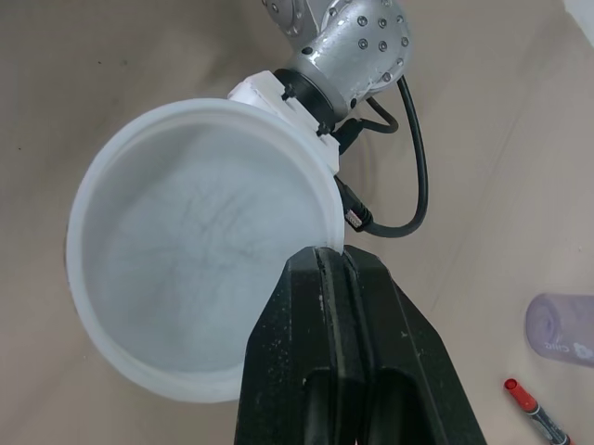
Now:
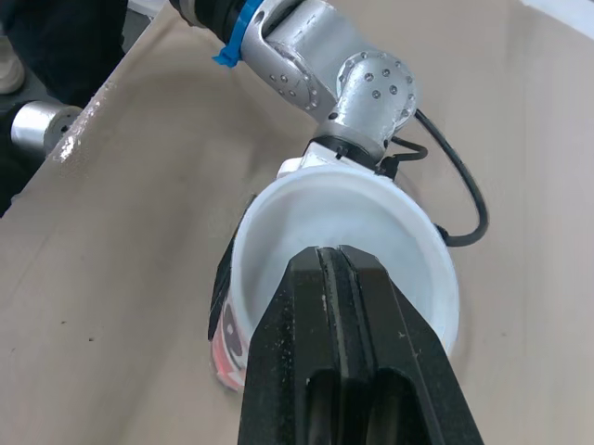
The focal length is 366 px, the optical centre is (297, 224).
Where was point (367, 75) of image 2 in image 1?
[360, 18]
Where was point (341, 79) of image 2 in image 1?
[331, 11]
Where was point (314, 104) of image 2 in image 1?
[295, 30]
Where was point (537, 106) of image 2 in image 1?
[525, 124]
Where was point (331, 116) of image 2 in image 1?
[305, 50]
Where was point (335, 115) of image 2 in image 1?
[310, 50]
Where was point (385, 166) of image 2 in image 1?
[346, 128]
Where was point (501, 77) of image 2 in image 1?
[505, 81]
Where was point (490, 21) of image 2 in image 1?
[522, 17]
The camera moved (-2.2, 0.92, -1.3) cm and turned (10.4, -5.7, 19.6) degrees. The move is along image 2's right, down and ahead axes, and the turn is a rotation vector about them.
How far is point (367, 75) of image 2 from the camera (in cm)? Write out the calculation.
Same point in image 1: (360, 18)
Lens distortion: small
Corrected for the turn = (360, 18) rotated by (-10.4, 5.7, -19.6) degrees = (333, 81)
Shift in x = 333 - 367 = -34 px
Pixels from centre = 333 - 297 = 36 px
Depth = (focal length · move right - pixels from centre · move ahead) / shift = (366 · (-2.2) - 36 · (-1.3)) / (-34) = (-805.2 - (-46.8)) / (-34) = -758.4 / (-34) = 22.3 cm
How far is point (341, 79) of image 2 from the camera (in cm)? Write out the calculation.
Same point in image 1: (331, 11)
Lens distortion: small
Corrected for the turn = (331, 11) rotated by (-10.4, 5.7, -19.6) degrees = (306, 85)
Shift in x = 306 - 341 = -35 px
Pixels from centre = 306 - 297 = 9 px
Depth = (focal length · move right - pixels from centre · move ahead) / shift = (366 · (-2.2) - 9 · (-1.3)) / (-35) = (-805.2 - (-11.7)) / (-35) = -793.5 / (-35) = 22.7 cm
